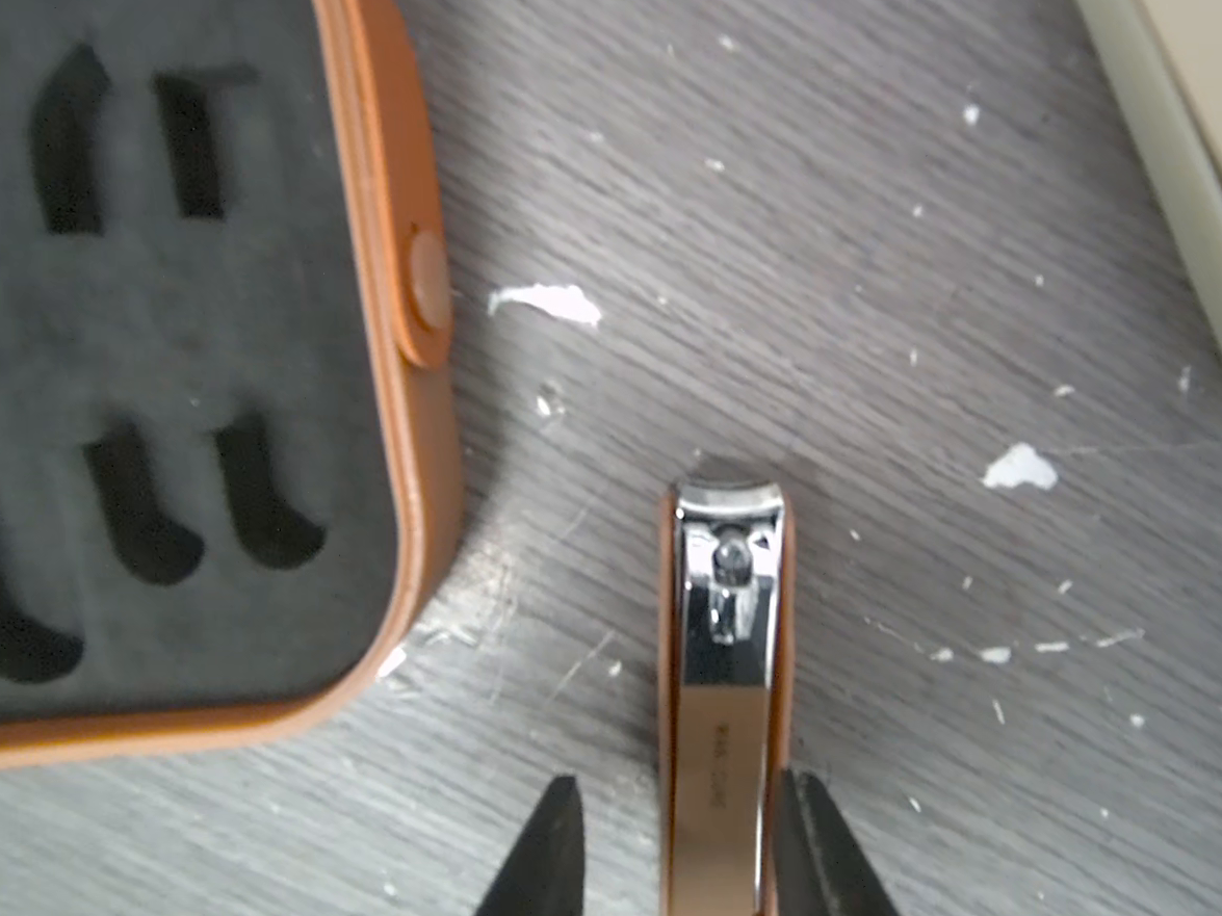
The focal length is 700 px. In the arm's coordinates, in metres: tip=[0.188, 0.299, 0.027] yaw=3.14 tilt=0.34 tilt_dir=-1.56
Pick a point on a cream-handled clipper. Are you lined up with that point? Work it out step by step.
Cream-handled clipper: pixel (729, 529)
Going straight down, the gripper lands at: (713, 804)
Error right in the picture ≈ 0.002 m
Error up in the picture ≈ 0.035 m
Picture right, in the arm's axes = (cos(yaw), sin(yaw)) = (cos(3.14), sin(3.14)) = (-1.000, 0.002)
Picture up, in the arm's axes = (-sin(yaw), cos(yaw)) = (-0.002, -1.000)
Move = error right * picture right + error up * picture up = 0.002 * (-1.000, 0.002) + 0.035 * (-0.002, -1.000) = (-0.002, -0.035) m
Target = tip + move = (0.188, 0.299) + (-0.002, -0.035) = (0.186, 0.264) m
Length of the move = sqrt((-0.002)^2 + (-0.035)^2) = 0.035 m
Lined up (within 0.02 m)? 0.035 >= 0.02, so no
